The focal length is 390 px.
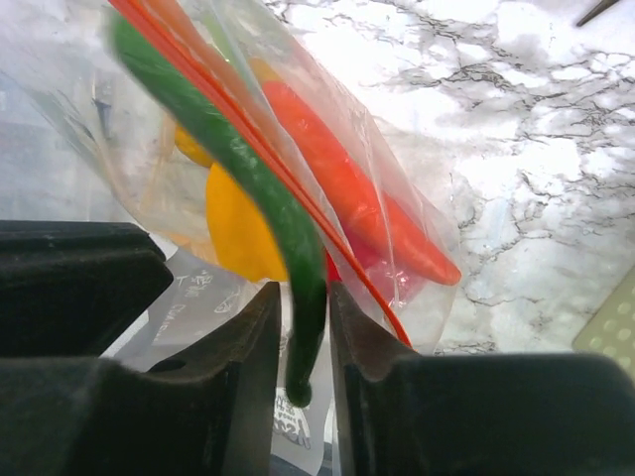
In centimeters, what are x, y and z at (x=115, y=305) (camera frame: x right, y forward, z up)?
(-4.6, 8.7, -1.5)

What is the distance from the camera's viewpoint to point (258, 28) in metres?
0.276

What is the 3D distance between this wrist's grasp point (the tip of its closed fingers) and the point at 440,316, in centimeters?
18.3

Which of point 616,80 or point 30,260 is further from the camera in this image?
point 616,80

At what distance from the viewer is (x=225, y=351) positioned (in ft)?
0.272

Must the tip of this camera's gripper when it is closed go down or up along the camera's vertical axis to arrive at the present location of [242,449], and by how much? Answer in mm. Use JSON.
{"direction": "down", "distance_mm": 24}

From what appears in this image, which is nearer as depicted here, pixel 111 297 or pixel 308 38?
pixel 111 297

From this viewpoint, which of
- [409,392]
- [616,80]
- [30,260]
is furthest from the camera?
[616,80]

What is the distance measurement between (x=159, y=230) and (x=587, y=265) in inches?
12.66

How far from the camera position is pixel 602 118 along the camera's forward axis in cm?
26.3

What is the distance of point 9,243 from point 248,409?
2.26 inches

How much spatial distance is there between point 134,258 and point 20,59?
12.56 inches

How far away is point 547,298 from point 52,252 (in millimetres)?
309

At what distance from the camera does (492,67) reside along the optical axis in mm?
266

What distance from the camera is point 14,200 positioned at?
0.294 meters

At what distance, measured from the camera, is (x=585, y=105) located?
263 mm

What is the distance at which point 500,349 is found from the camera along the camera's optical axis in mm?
297

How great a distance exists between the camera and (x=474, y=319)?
29.5cm

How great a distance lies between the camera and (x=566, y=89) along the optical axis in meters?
0.263

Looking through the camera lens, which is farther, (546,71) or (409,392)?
(546,71)

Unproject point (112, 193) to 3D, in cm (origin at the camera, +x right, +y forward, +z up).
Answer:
(-16.5, 30.8, 3.7)

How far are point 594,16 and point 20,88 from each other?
0.411m

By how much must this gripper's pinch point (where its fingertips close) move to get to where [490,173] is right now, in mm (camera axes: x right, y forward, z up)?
(128, 128, 68)

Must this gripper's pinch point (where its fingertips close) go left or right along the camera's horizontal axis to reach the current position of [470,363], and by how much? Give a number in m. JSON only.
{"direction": "right", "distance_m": 0.019}

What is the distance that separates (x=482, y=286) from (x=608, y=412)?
0.279 metres

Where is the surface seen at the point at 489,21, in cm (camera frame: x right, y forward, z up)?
(11.5, 26.2, 14.9)

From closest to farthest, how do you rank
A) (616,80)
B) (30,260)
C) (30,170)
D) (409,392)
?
(409,392) < (30,260) < (616,80) < (30,170)
